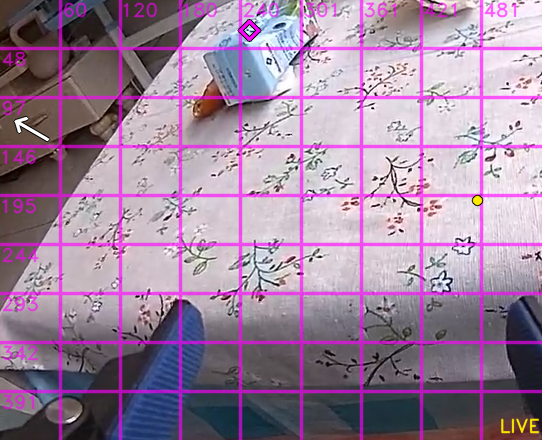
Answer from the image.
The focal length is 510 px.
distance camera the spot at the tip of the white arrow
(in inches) The depth is 71.8 inches.
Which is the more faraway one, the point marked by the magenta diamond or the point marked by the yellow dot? The point marked by the magenta diamond sits farther back.
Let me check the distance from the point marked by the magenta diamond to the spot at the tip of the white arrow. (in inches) Estimated: 70.0 inches.
